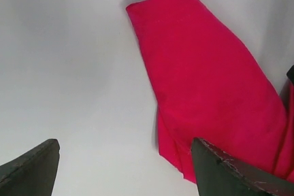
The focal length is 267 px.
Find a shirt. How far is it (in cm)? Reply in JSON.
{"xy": [207, 84], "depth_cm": 23.4}
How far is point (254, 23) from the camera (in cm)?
23.9
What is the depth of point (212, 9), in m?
0.224
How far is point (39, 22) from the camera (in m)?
0.187
